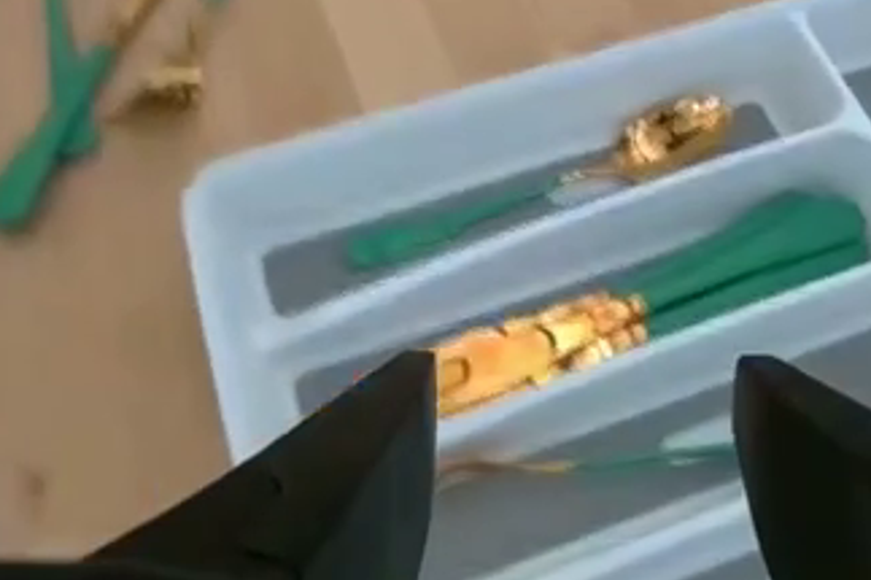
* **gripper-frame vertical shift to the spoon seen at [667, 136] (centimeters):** down by 3.6
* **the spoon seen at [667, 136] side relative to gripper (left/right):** right
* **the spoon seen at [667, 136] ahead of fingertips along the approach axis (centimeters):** 26.5
